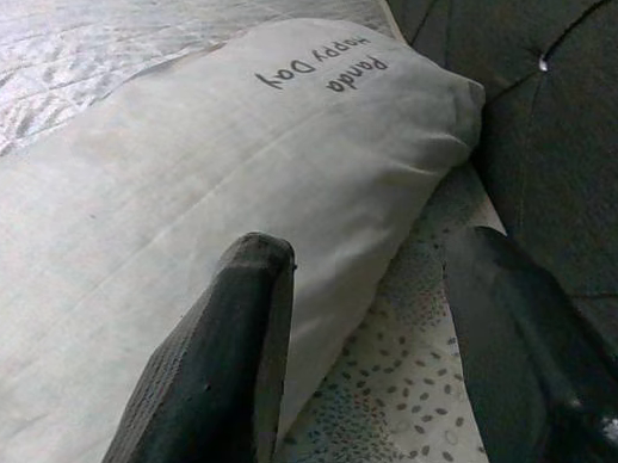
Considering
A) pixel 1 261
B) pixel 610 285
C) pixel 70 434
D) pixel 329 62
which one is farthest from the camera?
pixel 329 62

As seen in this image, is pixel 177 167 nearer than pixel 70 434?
No

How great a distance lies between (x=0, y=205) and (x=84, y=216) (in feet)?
0.21

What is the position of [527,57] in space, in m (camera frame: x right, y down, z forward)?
(0.219, -0.173, 0.464)

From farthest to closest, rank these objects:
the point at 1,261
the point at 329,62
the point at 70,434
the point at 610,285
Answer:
the point at 329,62, the point at 610,285, the point at 1,261, the point at 70,434

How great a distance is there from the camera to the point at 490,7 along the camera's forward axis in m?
0.54

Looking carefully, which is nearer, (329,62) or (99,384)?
(99,384)

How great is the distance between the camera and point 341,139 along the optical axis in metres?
0.39

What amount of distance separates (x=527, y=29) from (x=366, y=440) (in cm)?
41.0

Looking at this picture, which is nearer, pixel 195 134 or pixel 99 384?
pixel 99 384

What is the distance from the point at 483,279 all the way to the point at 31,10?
3.627 feet

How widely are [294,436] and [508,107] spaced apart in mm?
391

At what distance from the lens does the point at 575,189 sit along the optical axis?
397 mm

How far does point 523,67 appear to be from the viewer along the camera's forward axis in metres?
0.48

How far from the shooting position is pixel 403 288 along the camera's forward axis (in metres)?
0.47

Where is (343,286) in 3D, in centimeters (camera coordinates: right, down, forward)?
(2.5, 3.9, 34.3)

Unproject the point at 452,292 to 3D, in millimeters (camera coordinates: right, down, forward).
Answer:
(29, 12, 96)

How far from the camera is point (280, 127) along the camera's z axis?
381mm

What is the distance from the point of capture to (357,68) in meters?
0.46

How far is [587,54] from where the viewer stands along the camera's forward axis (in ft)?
1.23

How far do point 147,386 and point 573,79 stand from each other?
43.5 cm

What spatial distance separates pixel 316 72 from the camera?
44.0cm

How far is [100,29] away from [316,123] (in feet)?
2.23
